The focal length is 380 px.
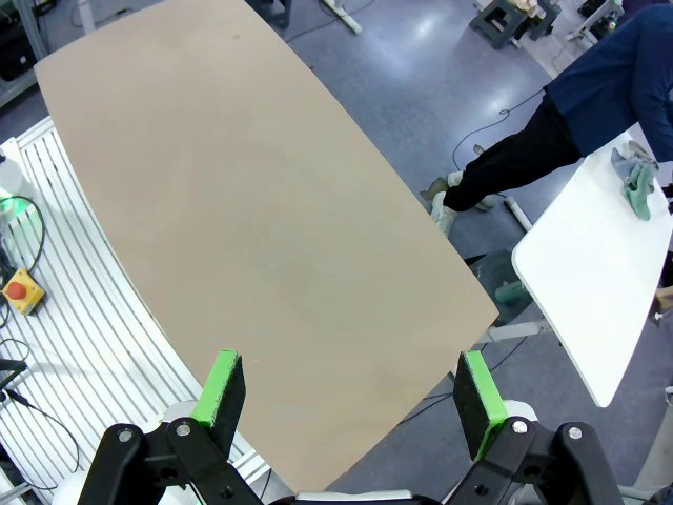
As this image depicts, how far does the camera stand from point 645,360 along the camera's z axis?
2.276m

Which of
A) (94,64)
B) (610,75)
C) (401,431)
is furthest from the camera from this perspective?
(401,431)

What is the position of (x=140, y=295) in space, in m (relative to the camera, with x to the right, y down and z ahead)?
(-0.360, 0.063, 0.627)

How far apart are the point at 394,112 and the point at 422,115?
0.184 meters

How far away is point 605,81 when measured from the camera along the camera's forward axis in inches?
35.44

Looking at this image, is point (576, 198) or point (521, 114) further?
point (521, 114)

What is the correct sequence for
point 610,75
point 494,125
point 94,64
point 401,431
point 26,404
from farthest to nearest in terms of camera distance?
point 494,125 → point 401,431 → point 610,75 → point 94,64 → point 26,404

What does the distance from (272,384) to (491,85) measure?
104.01 inches

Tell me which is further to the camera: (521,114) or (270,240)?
(521,114)

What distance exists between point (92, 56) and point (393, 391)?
105.4 centimetres

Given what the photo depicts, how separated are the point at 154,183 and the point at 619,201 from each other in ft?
4.978

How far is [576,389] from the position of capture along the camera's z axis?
6.426ft

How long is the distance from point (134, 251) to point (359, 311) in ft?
1.472

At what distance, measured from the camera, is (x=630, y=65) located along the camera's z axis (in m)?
0.808

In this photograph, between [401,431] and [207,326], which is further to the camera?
[401,431]

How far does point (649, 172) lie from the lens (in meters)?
1.165

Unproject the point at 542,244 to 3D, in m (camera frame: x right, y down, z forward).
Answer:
(0.564, -0.044, 0.953)

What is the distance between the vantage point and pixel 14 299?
570 millimetres

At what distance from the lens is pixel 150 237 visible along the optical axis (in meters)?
0.658

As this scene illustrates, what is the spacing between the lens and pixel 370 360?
2.368 feet

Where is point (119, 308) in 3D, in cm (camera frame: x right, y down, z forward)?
(-47.7, 10.5, 73.1)

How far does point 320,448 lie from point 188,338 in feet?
1.032

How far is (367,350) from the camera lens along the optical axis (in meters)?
0.726
